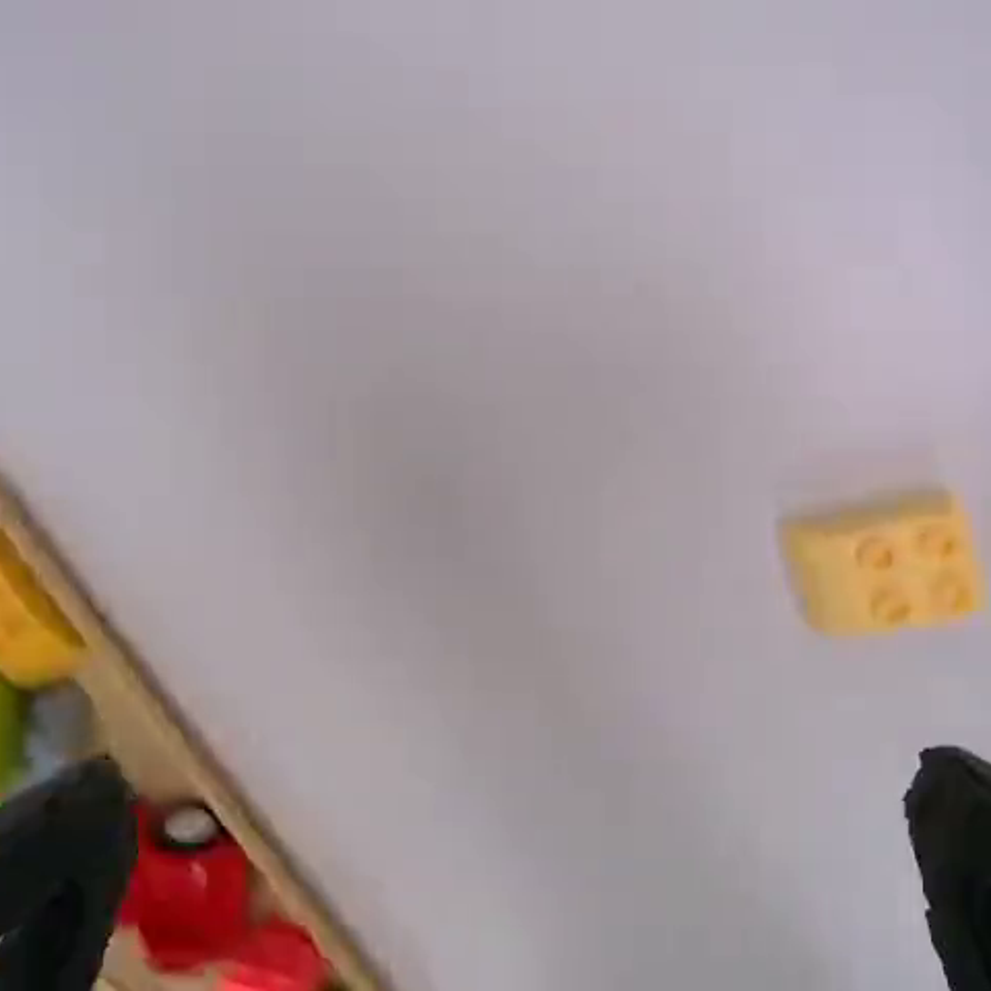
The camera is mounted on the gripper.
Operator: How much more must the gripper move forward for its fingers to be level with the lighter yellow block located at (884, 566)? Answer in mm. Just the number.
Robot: 125
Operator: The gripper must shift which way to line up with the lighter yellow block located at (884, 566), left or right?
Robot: right
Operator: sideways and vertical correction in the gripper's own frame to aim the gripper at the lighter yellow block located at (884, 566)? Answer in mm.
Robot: 102 right and 43 down
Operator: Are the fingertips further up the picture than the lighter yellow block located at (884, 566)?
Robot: no
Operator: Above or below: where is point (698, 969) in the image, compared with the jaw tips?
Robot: below
